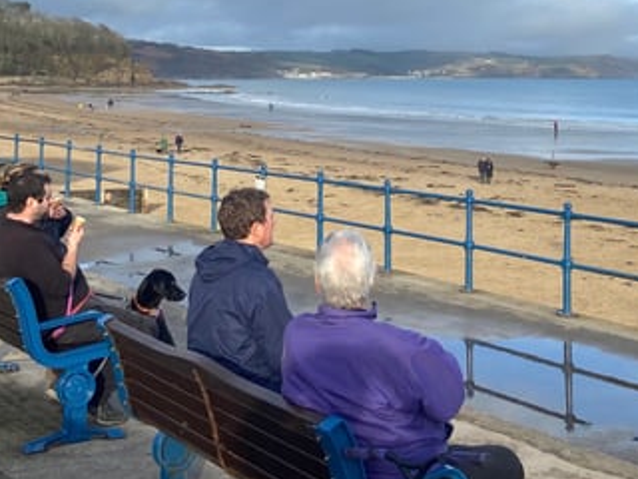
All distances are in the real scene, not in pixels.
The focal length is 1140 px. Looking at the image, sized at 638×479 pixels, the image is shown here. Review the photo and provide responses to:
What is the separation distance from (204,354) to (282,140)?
1825 inches

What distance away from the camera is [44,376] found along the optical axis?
6729 millimetres

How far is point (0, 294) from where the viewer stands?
18.2 ft

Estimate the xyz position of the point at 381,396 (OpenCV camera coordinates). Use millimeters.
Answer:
(184, 452, 3354)

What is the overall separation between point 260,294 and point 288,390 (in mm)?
606

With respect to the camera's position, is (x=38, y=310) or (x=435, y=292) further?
(x=435, y=292)

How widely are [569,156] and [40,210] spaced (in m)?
40.3

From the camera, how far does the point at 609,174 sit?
3637 centimetres

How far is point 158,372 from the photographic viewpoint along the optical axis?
4190mm

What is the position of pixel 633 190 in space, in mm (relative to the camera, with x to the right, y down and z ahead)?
(8690, -1345, 31177)

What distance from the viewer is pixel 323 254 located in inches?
138

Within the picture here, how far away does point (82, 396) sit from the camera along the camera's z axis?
549 cm

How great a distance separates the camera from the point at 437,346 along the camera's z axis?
3347mm

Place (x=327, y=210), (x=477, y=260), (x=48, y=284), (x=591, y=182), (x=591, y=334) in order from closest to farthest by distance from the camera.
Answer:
(x=48, y=284)
(x=591, y=334)
(x=477, y=260)
(x=327, y=210)
(x=591, y=182)

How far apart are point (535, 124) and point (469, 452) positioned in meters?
68.4

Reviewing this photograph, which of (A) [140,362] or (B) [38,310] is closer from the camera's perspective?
(A) [140,362]

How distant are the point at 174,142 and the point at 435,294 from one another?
116 feet

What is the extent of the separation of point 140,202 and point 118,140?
2901 cm

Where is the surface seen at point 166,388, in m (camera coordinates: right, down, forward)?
(-0.55, 0.53, 4.19)

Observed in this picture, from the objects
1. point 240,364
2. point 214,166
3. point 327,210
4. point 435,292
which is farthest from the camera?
point 327,210

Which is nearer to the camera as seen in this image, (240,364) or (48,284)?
(240,364)

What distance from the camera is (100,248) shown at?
39.1ft

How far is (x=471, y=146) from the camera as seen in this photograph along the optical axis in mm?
49923
